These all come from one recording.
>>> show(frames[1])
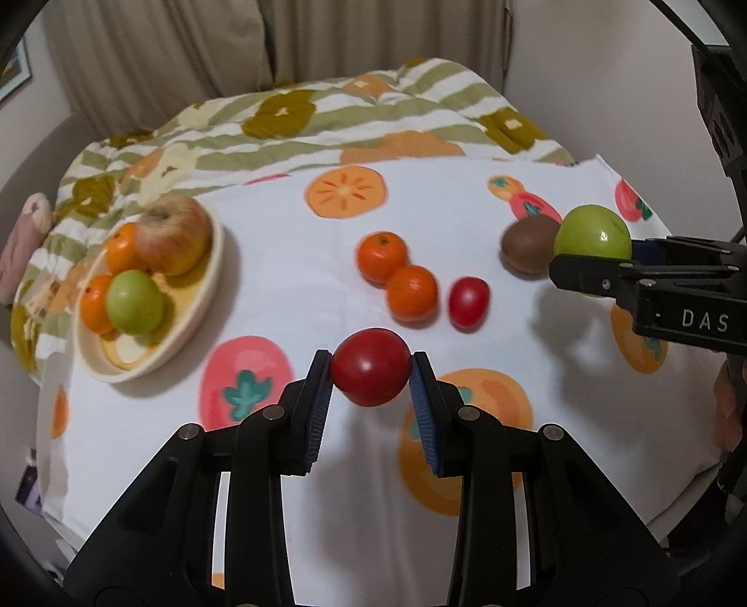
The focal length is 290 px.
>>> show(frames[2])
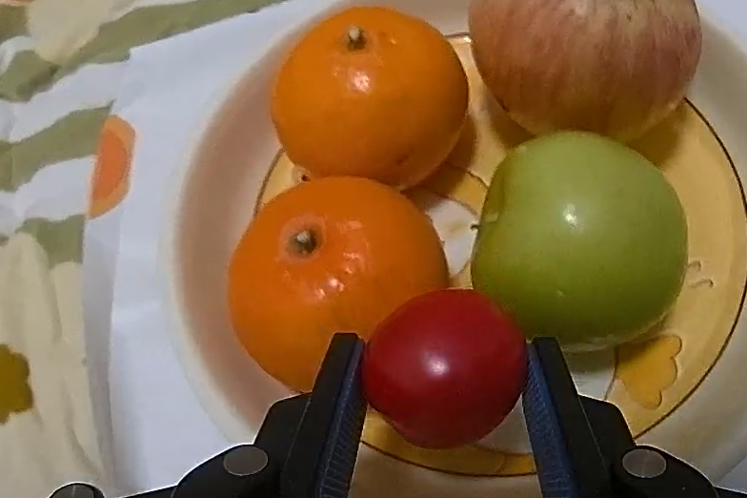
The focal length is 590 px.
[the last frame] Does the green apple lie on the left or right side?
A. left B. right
B. right
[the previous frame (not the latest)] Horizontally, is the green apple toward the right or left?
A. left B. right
A. left
